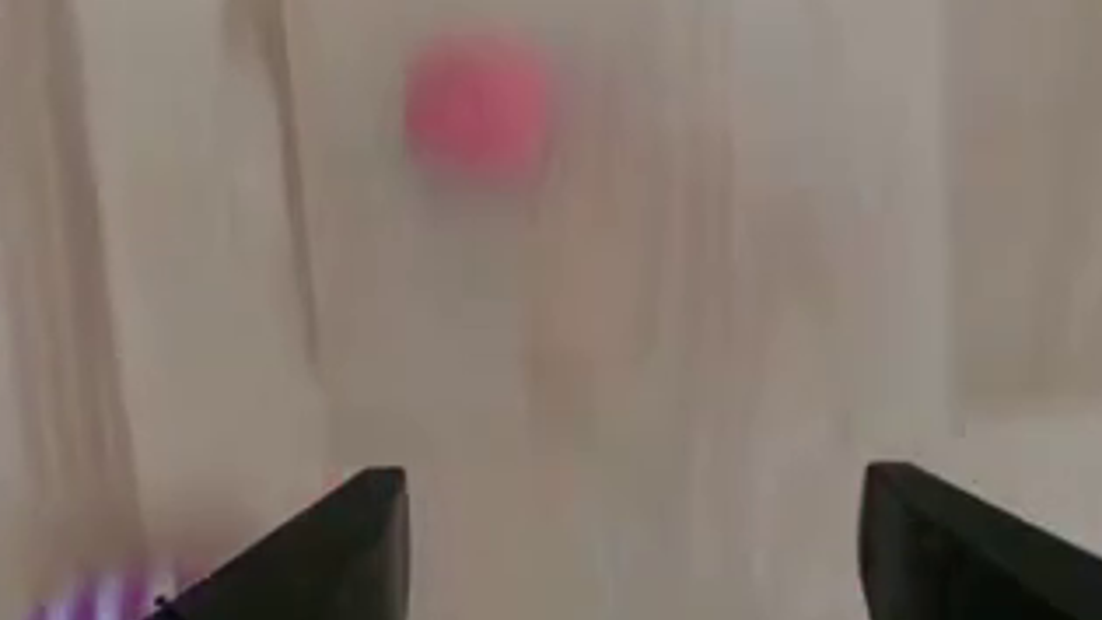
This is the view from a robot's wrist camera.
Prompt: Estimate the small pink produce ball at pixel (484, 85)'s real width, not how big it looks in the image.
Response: 3.1 cm.

